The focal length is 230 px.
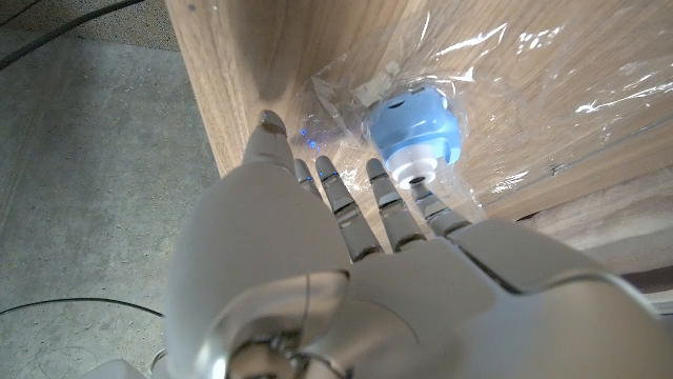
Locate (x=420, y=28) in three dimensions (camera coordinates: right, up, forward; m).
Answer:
(0.048, 0.082, 0.126)

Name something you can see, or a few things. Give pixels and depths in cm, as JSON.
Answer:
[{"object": "spool", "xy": [414, 127], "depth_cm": 14.8}]

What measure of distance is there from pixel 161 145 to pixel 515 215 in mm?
1123

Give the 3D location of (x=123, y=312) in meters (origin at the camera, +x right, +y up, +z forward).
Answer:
(-0.588, -0.302, 0.662)

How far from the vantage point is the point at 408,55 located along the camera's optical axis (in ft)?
0.456

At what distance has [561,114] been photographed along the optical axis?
21.9 cm

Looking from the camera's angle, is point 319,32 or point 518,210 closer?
point 319,32

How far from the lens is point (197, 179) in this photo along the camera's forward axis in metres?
0.829

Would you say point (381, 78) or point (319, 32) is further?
point (381, 78)

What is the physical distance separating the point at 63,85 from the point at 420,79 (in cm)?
120.7

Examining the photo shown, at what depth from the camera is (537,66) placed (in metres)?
0.163

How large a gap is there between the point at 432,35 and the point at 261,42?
9.3 centimetres

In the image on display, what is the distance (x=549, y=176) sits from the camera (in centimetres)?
37.4

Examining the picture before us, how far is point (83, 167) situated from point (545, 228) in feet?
4.461

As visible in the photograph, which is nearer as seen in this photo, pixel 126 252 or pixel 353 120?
pixel 353 120

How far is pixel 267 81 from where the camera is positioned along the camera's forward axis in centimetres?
14.1

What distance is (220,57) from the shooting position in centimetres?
12.4

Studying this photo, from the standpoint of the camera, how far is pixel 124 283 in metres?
0.689
